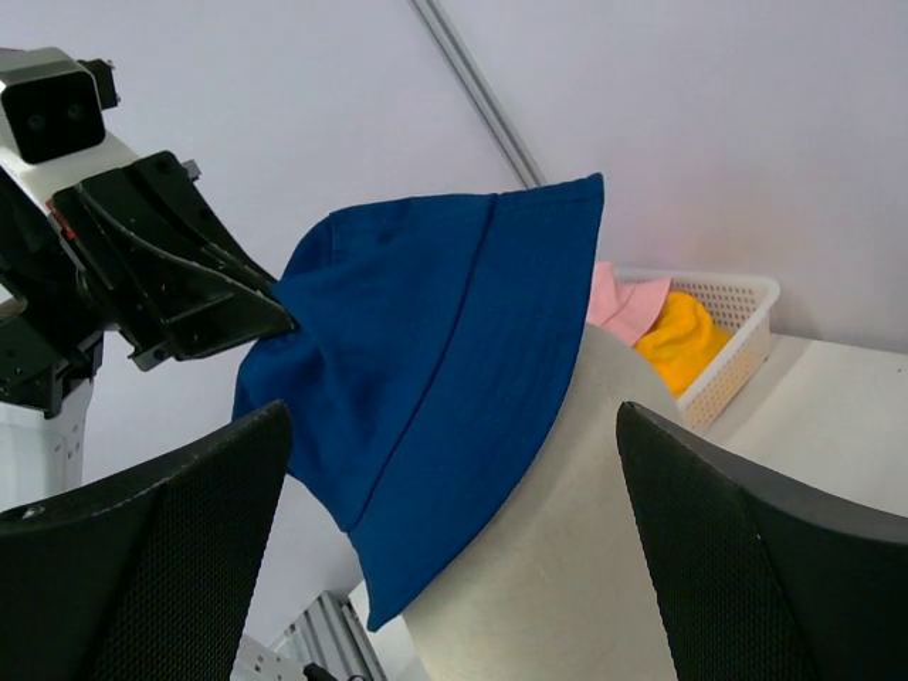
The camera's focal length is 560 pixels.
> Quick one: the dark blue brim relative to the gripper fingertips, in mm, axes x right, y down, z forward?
[8, 20, 84]
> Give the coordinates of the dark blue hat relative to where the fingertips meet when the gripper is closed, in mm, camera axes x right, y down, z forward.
[-16, -3, 89]
